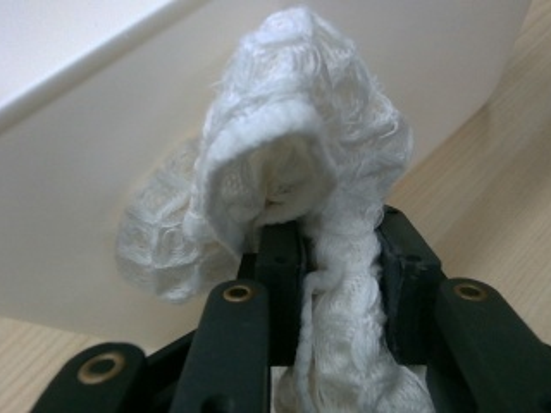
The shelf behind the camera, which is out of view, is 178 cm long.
Okay, pixel (0,320) versus pixel (85,164): which one's closer to the camera? Return JSON.
Answer: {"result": "pixel (85,164)"}
Estimate the distance from the camera to the white bin near (40,224). Measure in centimetres. Return JSON.
Answer: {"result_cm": 8.4}
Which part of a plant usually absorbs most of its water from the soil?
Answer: The roots usually absorb most of a plant's water from the soil.
The white bin near (40,224) is how far from pixel (174,202) (centimetres)? Return JSON.
Answer: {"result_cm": 2.8}
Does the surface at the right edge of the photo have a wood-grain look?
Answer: Yes, it has a light wood-grain look.
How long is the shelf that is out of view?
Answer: 178 cm
How far off is pixel (391,345) from whoever took this picture (centimetres)? Return JSON.
Answer: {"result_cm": 7.7}
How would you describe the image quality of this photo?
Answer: Slightly soft and a bit grainy
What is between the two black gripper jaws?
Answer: A crumpled white cloth is between the jaws.
